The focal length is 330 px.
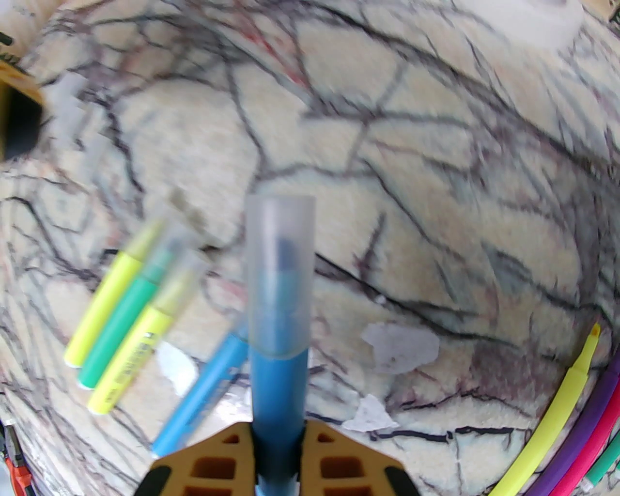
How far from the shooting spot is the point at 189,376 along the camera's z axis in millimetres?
160

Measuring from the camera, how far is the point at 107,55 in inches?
8.50

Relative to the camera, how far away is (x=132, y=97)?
0.642 ft

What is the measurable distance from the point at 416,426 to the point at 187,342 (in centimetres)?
12.4

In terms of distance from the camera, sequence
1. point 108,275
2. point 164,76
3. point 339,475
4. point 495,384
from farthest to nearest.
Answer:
point 164,76
point 108,275
point 495,384
point 339,475

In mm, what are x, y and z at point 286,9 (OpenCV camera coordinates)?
(5, -160, 170)

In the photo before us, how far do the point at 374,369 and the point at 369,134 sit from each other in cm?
11.1

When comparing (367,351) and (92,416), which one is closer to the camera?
(367,351)

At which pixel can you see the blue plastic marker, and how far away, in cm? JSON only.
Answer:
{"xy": [277, 387], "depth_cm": 7.2}

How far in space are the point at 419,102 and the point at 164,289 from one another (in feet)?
0.525

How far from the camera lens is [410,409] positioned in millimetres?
128

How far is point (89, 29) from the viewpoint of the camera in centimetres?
23.9

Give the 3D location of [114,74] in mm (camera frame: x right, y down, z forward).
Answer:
(-134, -143, 207)

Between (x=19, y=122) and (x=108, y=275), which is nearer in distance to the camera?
(x=19, y=122)

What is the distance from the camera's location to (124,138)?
192mm

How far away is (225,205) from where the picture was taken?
0.164 m

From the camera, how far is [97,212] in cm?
19.1

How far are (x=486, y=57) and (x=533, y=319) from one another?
0.147m
